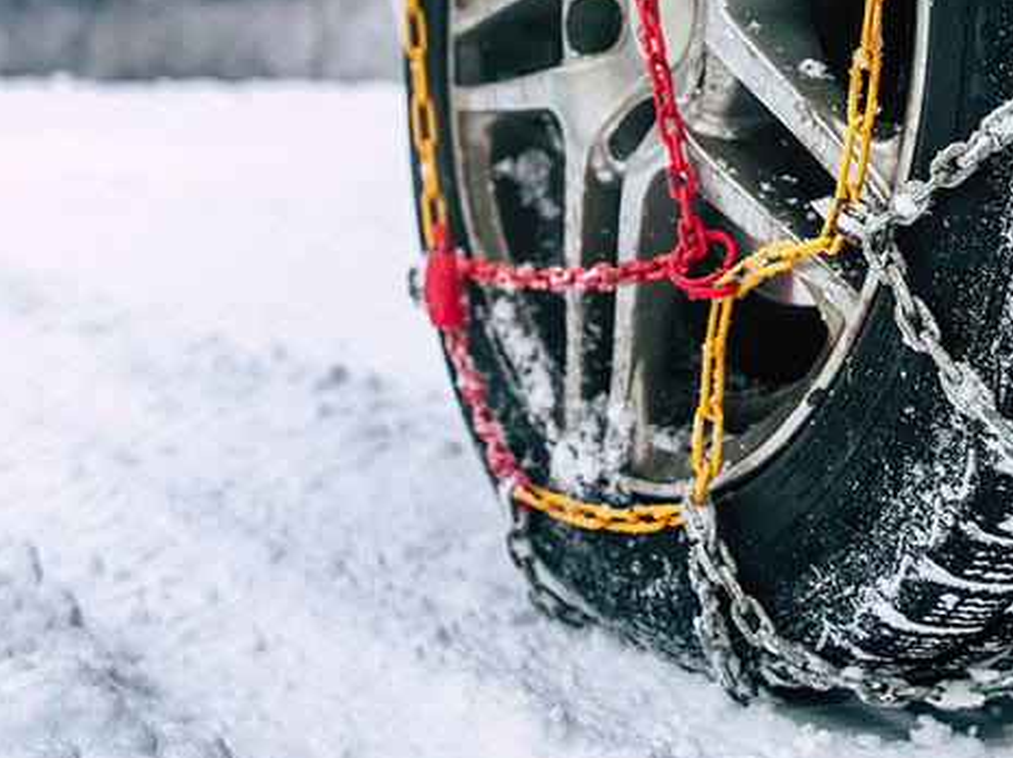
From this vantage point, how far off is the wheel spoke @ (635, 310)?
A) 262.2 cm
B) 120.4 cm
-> B)
